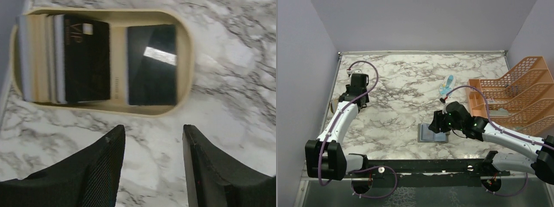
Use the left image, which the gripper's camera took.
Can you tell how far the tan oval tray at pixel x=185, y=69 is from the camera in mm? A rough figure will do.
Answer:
252 mm
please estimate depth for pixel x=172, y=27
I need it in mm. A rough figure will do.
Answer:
251 mm
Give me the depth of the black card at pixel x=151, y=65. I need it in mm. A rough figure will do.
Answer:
260 mm
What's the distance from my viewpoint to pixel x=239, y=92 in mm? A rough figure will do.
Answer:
248 mm
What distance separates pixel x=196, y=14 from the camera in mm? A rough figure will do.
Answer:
252 mm
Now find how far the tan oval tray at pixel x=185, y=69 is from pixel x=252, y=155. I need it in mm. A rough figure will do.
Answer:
118 mm
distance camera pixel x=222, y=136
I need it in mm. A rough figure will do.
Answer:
257 mm
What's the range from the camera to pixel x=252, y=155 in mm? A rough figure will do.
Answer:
250 mm
